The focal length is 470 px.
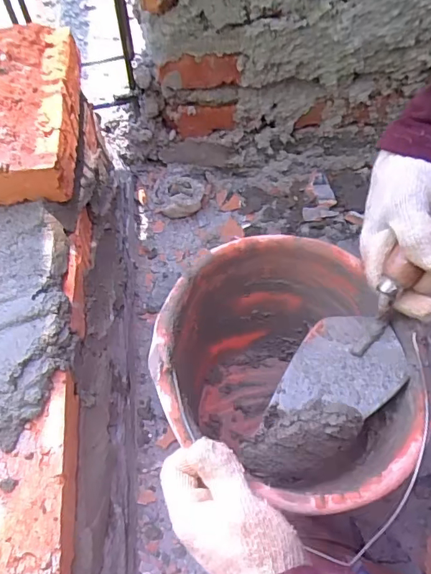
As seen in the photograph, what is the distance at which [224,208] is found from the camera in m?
0.702

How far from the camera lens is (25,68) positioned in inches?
18.23

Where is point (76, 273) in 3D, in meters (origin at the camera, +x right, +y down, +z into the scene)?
(-0.135, -0.013, 0.454)

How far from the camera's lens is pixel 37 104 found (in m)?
0.441

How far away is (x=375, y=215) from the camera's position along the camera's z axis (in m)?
0.400

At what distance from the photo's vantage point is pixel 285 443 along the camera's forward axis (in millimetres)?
365

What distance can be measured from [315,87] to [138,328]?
1.249 ft

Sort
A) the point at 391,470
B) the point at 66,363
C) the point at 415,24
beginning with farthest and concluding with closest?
the point at 415,24 > the point at 66,363 > the point at 391,470

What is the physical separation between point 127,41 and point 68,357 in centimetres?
38.6

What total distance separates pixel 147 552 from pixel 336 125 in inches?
23.19

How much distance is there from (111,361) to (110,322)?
4.1 cm

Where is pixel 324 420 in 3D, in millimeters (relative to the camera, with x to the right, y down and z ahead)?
(85, 104, 364)

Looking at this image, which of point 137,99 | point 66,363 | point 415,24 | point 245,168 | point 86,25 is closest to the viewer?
point 66,363

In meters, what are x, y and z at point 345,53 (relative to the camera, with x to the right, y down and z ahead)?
(0.147, -0.265, 0.563)

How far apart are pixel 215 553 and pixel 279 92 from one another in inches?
20.99

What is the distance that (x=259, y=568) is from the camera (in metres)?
0.289

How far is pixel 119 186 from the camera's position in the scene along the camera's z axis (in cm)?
59.6

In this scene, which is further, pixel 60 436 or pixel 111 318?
pixel 111 318

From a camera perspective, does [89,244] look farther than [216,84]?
No

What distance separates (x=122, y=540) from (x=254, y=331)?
261 mm

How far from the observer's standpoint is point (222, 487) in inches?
12.23

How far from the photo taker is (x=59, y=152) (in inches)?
16.68
